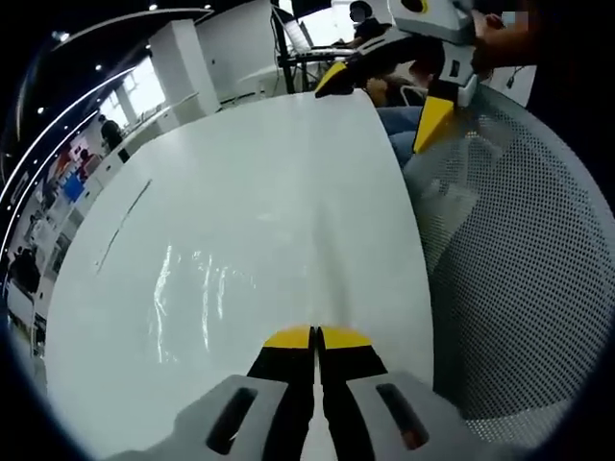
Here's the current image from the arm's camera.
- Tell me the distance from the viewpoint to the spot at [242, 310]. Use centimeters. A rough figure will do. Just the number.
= 18
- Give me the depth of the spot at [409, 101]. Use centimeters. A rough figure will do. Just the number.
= 128
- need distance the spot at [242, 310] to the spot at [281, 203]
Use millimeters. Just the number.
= 144
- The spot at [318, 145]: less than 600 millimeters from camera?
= Yep
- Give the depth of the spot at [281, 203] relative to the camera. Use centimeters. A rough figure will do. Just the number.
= 26
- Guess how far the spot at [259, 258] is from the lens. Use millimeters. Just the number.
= 216
